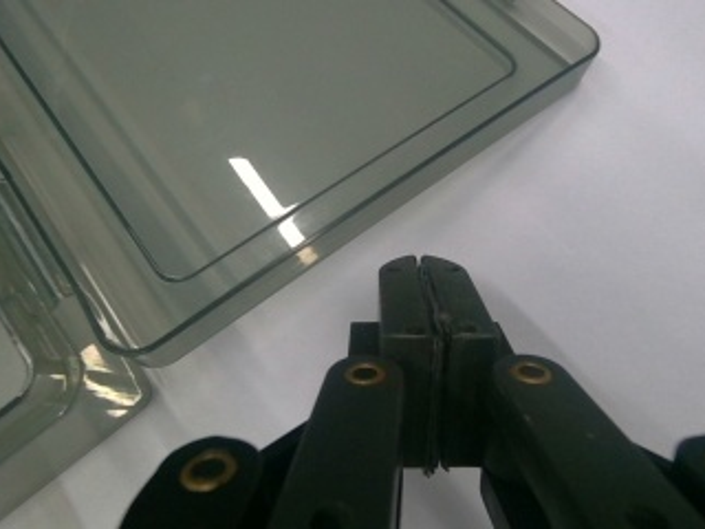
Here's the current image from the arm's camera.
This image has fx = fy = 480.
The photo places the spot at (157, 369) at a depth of 11.7 centimetres.
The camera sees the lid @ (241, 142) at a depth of 13.4 centimetres.
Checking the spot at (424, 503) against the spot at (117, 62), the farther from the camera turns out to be the spot at (117, 62).
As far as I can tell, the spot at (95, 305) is 12.3 centimetres from the camera.
